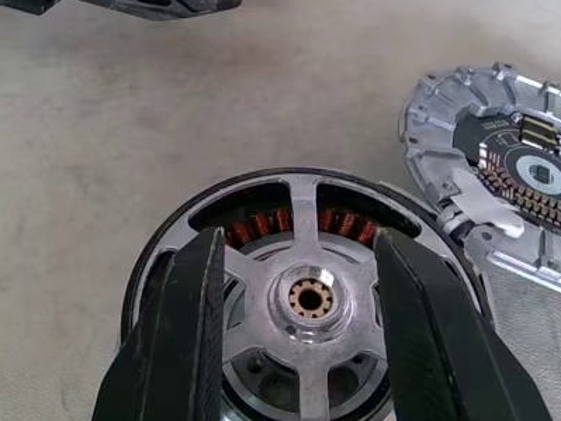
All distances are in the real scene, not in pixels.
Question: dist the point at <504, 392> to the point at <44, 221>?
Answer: 5.7 inches

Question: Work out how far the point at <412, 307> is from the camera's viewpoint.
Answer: 3.2 inches

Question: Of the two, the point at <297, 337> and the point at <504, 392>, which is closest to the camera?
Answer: the point at <504, 392>

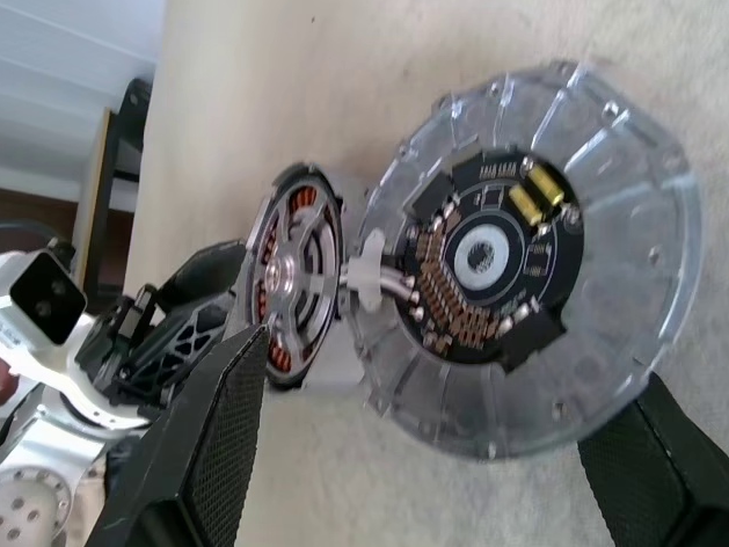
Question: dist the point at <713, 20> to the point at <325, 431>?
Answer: 6.7 inches

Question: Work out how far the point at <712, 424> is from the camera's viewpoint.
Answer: 3.2 inches

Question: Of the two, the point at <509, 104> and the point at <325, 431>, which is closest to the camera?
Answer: the point at <509, 104>

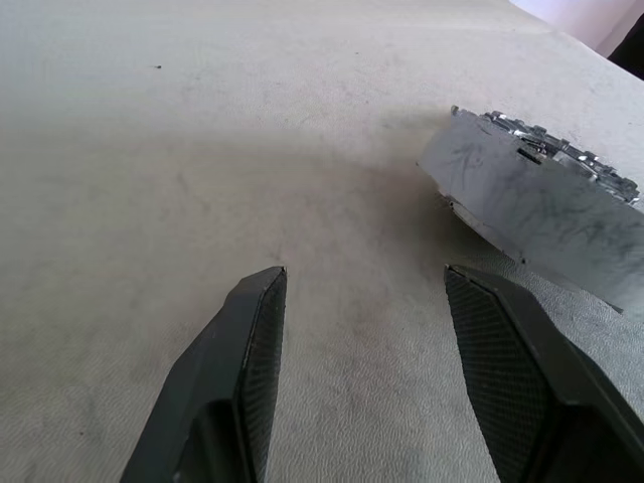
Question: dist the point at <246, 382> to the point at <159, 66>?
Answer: 6.6 inches

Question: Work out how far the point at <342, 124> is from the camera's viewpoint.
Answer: 7.4 inches

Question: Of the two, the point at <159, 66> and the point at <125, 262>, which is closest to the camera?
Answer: the point at <125, 262>

